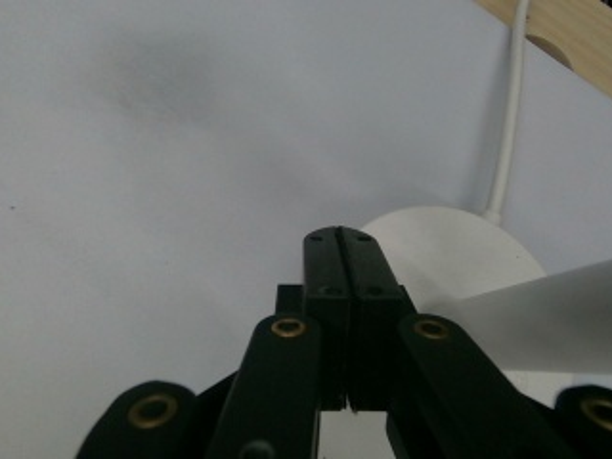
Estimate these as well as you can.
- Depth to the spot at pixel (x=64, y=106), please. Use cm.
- 18.5 cm
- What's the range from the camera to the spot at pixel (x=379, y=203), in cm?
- 19.3 cm
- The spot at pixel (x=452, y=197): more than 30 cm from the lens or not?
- no
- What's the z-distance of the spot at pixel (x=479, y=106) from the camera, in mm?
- 219 mm
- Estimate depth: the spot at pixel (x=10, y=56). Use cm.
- 18.8 cm
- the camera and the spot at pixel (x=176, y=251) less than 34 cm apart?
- yes
